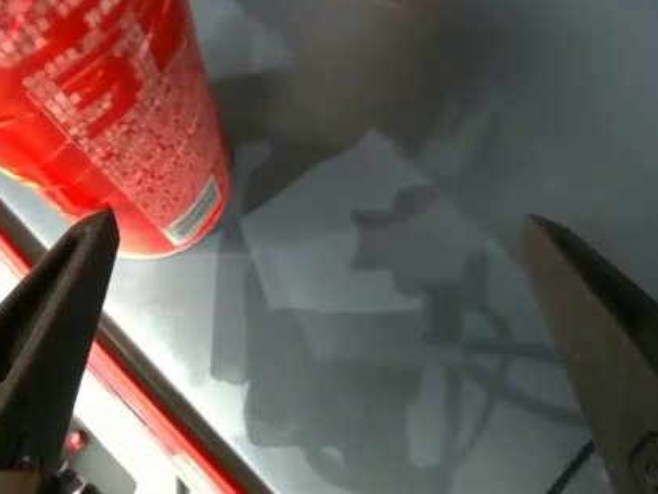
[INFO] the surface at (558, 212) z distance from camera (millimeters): 259
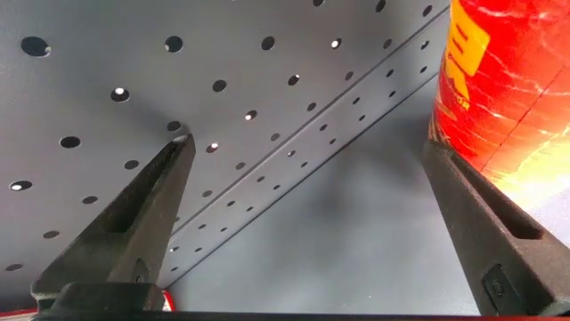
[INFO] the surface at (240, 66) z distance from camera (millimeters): 109
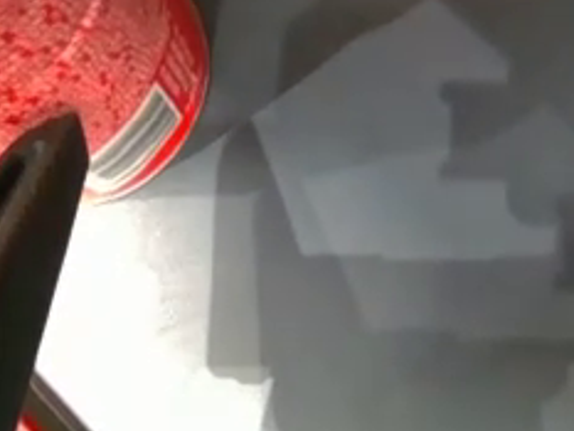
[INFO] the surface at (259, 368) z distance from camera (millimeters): 225
